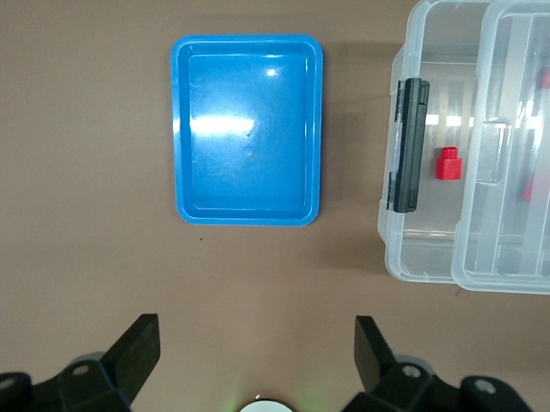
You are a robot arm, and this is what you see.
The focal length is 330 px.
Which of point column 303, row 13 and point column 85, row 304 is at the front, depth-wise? point column 303, row 13
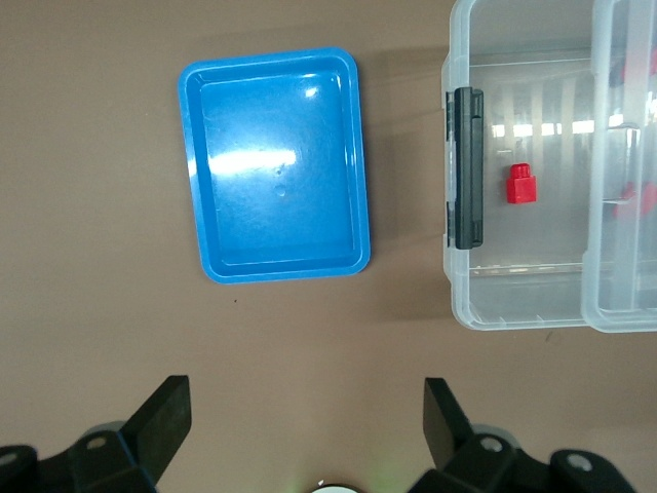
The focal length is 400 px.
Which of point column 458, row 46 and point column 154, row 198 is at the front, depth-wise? point column 458, row 46
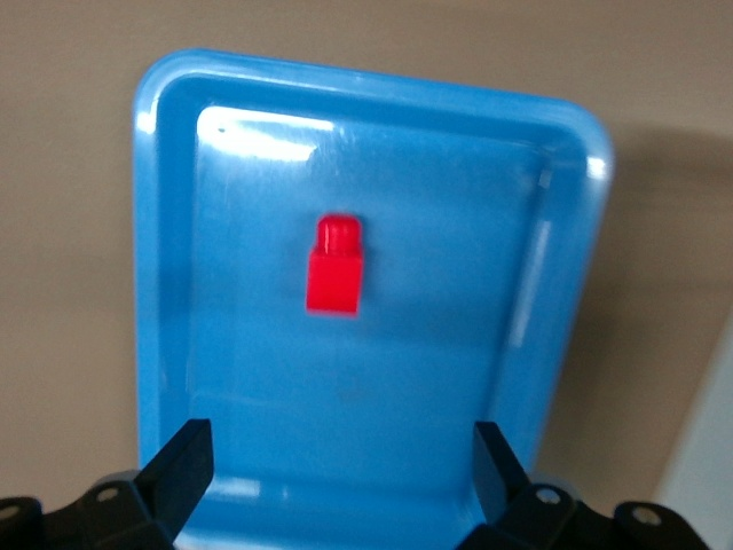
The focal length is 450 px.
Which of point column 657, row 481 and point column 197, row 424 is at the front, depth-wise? point column 197, row 424
